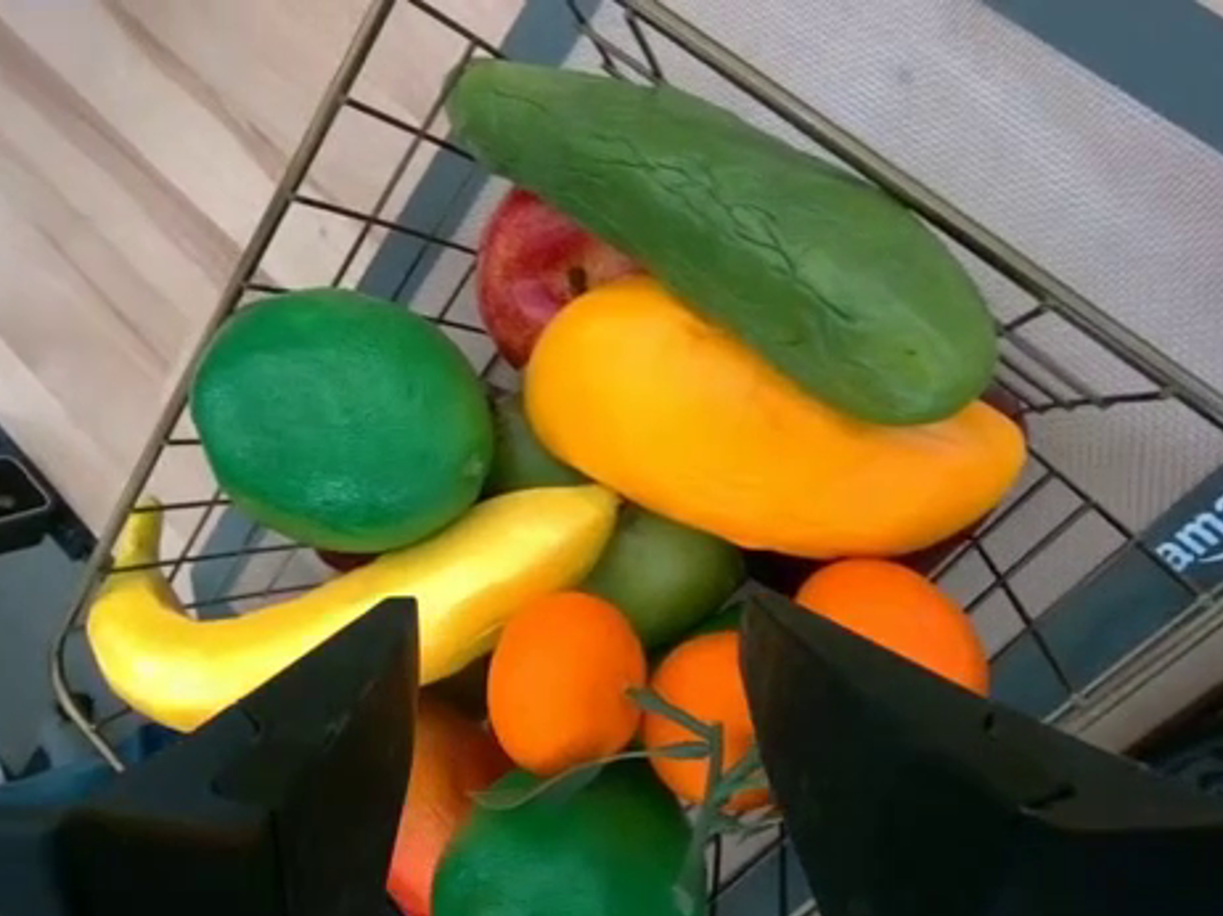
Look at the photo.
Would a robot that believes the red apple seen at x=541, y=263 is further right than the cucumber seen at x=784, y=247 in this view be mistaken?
yes

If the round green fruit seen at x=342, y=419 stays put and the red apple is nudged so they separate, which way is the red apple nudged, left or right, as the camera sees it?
right

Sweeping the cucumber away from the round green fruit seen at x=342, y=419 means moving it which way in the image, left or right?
right

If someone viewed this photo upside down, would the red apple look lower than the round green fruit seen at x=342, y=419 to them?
yes

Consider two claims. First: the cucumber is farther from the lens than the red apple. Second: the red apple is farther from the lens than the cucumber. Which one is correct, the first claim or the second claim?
the second claim

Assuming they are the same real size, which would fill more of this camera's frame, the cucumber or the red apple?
the cucumber

